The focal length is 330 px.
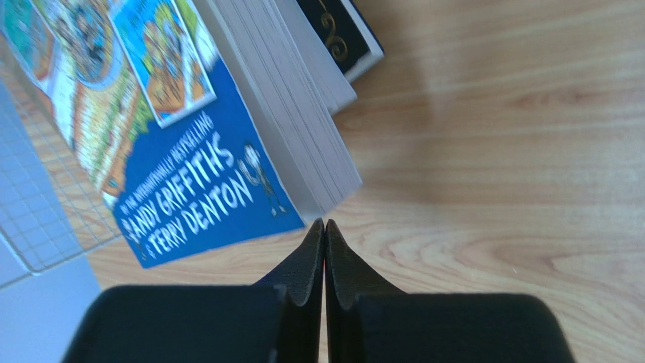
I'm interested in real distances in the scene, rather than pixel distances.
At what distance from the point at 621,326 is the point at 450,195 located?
0.277ft

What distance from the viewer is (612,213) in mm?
120

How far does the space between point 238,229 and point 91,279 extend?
1.391ft

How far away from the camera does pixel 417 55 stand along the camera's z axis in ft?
0.441

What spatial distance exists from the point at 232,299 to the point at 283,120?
7.1 centimetres

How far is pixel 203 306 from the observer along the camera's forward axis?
0.107 ft

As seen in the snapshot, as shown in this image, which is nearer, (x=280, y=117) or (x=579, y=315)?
(x=280, y=117)

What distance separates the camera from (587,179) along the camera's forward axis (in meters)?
0.120

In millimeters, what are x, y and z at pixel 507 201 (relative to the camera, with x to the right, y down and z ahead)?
(76, 7, 137)

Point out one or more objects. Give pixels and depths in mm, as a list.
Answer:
- gilt curl [338,41]: 128 mm
- blue Treehouse book [189,189]: 122 mm

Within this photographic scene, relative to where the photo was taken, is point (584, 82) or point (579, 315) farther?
point (579, 315)

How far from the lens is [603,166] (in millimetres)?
116

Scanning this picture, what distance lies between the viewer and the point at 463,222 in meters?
0.150

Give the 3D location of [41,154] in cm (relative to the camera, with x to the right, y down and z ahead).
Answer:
(-31.4, -3.4, 35.5)

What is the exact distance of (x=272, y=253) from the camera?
22.5 cm

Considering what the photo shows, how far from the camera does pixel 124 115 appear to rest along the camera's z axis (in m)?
0.127

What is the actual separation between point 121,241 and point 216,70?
1.054ft

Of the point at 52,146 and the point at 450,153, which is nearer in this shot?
the point at 450,153
